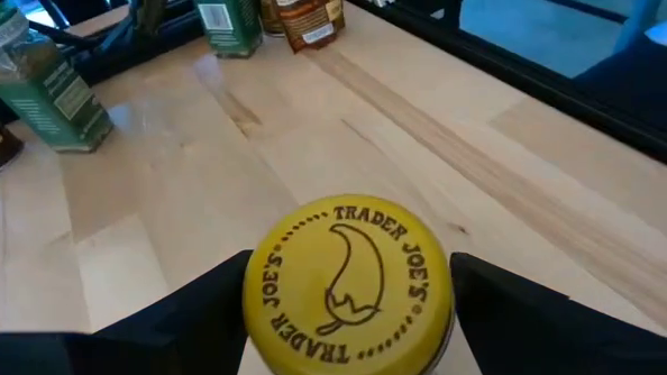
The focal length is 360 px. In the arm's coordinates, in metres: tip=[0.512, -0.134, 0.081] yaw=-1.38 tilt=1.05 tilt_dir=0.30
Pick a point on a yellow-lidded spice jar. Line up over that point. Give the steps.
Yellow-lidded spice jar: pixel (347, 295)
Spot straight below the gripper: (344, 268)
Error right in the image ≈ 0.002 m
Error up in the image ≈ -0.020 m
Image right, in the arm's axes = (cos(yaw), sin(yaw)) = (cos(-1.38), sin(-1.38)) = (0.190, -0.982)
Image up, in the arm's axes = (-sin(yaw), cos(yaw)) = (0.982, 0.190)
Move = error right * image right + error up * image up = 0.002 * (0.190, -0.982) + (-0.020) * (0.982, 0.190) = (-0.019, -0.006) m
Goal = tip + move = (0.512, -0.134) + (-0.019, -0.006) = (0.493, -0.140) m
Distance to move = sqrt((-0.019)^2 + (-0.006)^2) = 0.01992 m
Lined up before the move (within 0.02 m)? 0.01992 < 0.02, so yes
